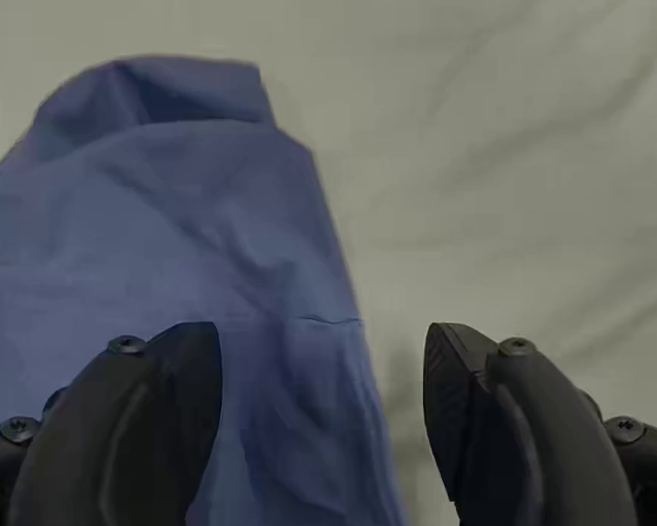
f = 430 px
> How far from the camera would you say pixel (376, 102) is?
19.3 centimetres
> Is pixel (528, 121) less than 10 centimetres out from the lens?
No
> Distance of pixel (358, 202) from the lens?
17.6 centimetres
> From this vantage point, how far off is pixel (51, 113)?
19.8 centimetres
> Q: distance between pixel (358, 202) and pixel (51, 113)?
17.9 centimetres
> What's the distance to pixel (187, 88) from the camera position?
20.4 centimetres
